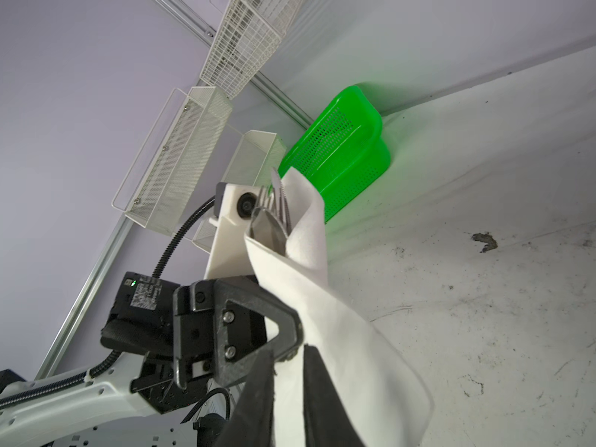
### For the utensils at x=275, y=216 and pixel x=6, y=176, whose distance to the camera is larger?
Pixel x=6, y=176, I'd say.

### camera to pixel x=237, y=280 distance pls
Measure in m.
Around 0.178 m.

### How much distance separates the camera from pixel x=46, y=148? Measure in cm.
The depth is 50.5 cm.

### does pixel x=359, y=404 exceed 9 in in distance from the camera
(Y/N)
N.

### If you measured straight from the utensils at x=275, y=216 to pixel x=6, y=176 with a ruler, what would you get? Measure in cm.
It's about 67.7 cm.

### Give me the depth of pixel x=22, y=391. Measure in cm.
Somewhere near 27.6 cm.

